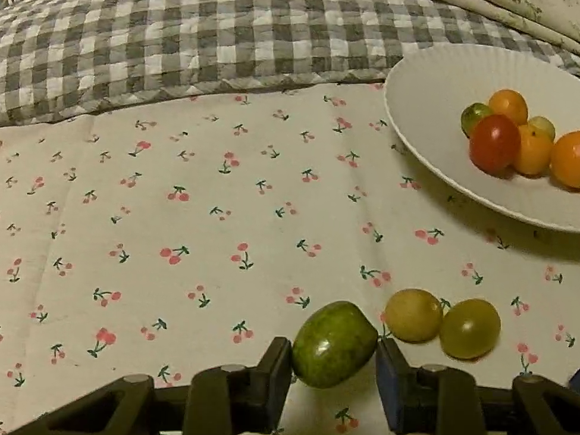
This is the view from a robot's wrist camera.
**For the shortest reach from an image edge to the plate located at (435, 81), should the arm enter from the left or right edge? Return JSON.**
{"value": "right"}

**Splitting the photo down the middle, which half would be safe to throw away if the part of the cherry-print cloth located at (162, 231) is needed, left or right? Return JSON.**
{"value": "right"}

